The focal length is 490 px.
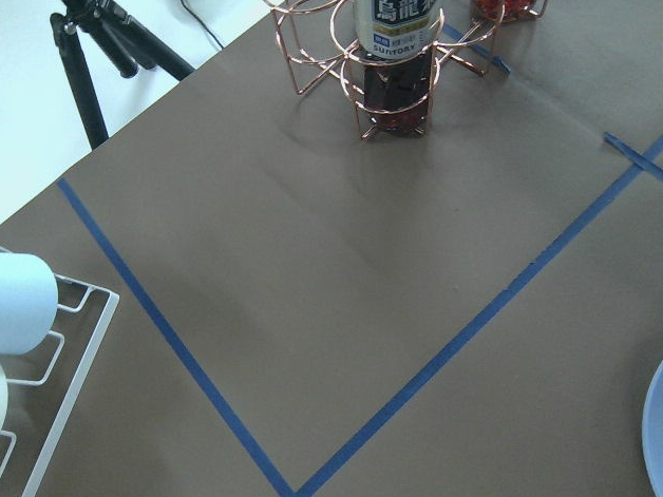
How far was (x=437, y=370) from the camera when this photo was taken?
38.9cm

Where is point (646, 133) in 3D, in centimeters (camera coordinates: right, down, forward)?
(28.0, -10.2, 43.4)

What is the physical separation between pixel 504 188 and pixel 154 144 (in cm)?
35.6

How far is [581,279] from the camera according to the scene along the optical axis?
39.7 cm

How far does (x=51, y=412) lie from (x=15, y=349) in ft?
0.240

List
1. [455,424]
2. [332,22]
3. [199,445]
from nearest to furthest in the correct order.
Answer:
[455,424] → [199,445] → [332,22]

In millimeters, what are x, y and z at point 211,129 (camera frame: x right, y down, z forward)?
(-125, -125, 516)

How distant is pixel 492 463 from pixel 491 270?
15.0cm

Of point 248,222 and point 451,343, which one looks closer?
point 451,343

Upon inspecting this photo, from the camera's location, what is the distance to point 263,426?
0.396 meters

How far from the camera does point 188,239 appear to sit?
0.471 metres

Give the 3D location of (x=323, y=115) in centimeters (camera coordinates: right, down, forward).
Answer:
(-0.8, -13.5, 49.8)

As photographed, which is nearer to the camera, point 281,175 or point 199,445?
point 199,445

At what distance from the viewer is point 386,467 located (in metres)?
0.370

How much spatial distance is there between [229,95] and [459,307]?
32.7cm

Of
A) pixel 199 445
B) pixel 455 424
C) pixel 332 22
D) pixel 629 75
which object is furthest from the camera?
pixel 332 22

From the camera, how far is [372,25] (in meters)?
0.350

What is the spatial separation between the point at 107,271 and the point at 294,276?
18.5 centimetres

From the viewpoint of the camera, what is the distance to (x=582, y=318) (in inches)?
15.21

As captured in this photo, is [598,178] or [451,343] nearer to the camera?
[451,343]

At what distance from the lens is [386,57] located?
373 millimetres

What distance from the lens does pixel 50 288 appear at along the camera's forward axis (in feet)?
1.314

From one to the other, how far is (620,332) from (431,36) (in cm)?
26.9
